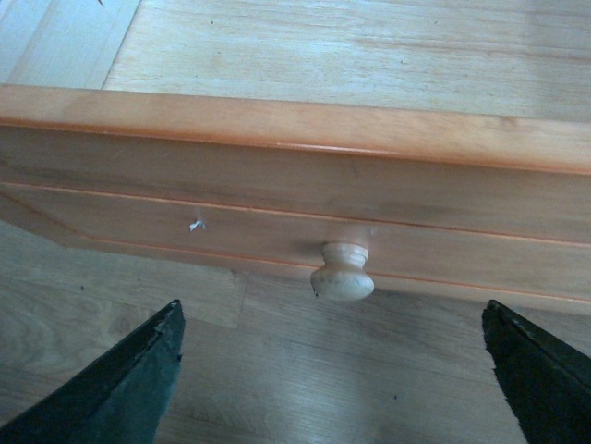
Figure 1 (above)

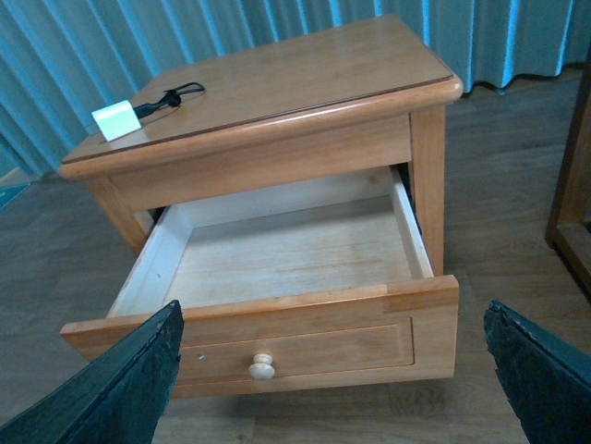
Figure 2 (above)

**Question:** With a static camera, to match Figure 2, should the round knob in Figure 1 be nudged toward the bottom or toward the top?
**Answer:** toward the bottom

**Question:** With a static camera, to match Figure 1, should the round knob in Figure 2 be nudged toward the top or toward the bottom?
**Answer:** toward the top

